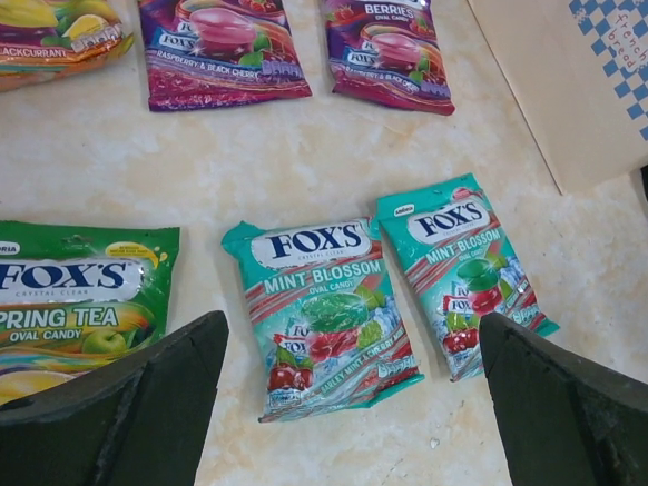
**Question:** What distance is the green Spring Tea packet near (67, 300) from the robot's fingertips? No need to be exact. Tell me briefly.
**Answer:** About 0.20 meters from the green Spring Tea packet near (67, 300).

